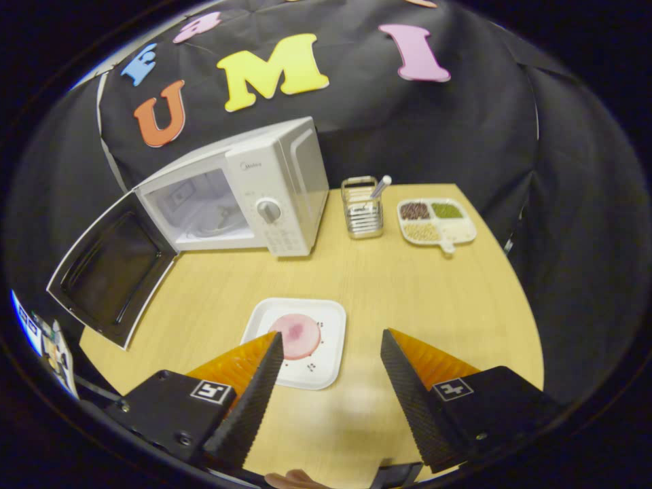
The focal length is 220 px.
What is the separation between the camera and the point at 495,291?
0.271 metres

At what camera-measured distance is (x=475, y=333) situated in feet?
0.756

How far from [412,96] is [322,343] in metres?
0.701

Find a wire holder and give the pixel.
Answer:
(362, 211)

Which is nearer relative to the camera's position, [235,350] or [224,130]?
[235,350]

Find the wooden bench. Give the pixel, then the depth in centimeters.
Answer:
(416, 299), 30.3 centimeters

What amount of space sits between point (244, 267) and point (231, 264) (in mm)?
41

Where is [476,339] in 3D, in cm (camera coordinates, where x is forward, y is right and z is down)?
(22.3, 21.1, 14.8)

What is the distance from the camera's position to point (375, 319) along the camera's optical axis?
29.1 cm

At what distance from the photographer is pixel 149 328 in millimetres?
321

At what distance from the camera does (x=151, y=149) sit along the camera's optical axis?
1.839ft

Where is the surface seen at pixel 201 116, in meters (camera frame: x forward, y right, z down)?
(0.508, -0.406, -0.482)

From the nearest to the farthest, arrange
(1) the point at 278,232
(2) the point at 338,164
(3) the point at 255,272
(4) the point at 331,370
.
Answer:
(4) the point at 331,370 → (1) the point at 278,232 → (3) the point at 255,272 → (2) the point at 338,164

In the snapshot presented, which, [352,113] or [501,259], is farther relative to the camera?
[352,113]

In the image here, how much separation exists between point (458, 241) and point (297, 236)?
0.984 ft

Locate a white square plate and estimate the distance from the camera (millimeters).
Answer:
[321, 353], 260 millimeters

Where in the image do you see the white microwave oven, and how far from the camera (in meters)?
[267,187], 0.298 meters

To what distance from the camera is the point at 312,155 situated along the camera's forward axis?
0.456 metres

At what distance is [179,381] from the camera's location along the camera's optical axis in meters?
0.058

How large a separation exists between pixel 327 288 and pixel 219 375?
0.280m

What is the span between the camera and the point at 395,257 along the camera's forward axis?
381 millimetres
